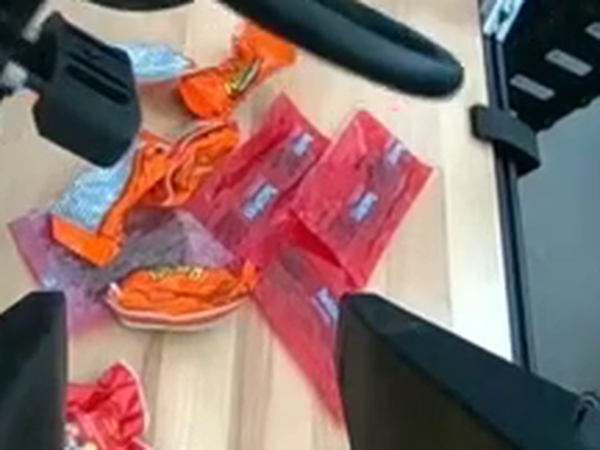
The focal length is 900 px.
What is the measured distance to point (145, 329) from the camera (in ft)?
1.38

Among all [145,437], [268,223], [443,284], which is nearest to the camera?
[145,437]

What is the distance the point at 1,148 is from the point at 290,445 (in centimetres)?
19.9

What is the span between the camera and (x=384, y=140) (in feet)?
1.87

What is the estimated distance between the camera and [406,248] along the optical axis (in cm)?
54.9

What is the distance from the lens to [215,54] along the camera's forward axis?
521 mm

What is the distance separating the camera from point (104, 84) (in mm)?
263

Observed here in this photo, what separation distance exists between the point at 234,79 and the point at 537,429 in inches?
17.18

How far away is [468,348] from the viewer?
92mm

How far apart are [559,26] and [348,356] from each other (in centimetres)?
79.6

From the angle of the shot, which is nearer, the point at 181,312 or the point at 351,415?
the point at 351,415

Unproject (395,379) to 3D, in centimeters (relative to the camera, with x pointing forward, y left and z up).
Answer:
(9.2, -0.9, -1.5)

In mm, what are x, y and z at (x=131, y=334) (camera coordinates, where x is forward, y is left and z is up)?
(416, 79, -51)

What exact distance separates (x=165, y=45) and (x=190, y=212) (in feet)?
0.34

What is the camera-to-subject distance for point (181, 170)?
0.45m

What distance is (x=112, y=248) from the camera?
40.8cm

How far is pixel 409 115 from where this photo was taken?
60.3 cm

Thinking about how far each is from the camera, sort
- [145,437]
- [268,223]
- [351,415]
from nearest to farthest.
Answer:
[351,415] < [145,437] < [268,223]

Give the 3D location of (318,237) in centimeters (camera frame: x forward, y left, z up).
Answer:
(49.8, -0.8, -0.6)

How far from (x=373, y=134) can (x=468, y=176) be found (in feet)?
0.27

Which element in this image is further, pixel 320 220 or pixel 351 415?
pixel 320 220

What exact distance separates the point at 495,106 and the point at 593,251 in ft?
5.75
